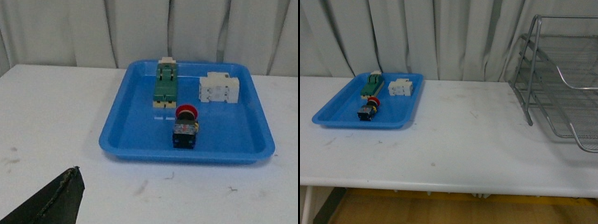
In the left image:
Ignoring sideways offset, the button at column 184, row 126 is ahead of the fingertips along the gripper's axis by 0.35 metres.
